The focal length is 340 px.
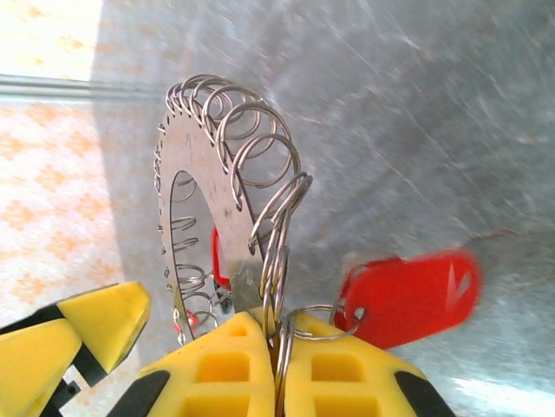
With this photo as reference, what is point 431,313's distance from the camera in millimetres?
88

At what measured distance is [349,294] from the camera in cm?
8.5

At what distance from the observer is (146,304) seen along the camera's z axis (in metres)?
0.221

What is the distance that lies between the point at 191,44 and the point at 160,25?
0.076 metres

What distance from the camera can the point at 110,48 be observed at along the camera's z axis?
0.496 metres

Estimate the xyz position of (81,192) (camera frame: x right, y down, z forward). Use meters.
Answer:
(-0.429, -0.028, 0.722)

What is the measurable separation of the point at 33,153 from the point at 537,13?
832mm

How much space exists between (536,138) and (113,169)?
637 millimetres

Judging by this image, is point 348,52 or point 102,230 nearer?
point 348,52

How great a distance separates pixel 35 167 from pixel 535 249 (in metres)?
0.828

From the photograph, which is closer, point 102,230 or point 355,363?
point 355,363

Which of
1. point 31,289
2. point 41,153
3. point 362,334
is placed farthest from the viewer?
point 41,153

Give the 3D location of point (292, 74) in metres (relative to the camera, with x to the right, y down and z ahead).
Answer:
(0.006, -0.065, 0.169)

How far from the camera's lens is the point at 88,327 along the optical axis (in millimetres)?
218

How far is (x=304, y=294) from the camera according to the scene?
185 mm

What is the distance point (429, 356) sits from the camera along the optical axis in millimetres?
126

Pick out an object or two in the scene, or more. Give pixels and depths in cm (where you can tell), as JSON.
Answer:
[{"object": "red key tag", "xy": [408, 298], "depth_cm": 8.6}, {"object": "keyring", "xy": [192, 166]}]

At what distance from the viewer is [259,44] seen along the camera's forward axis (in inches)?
7.42
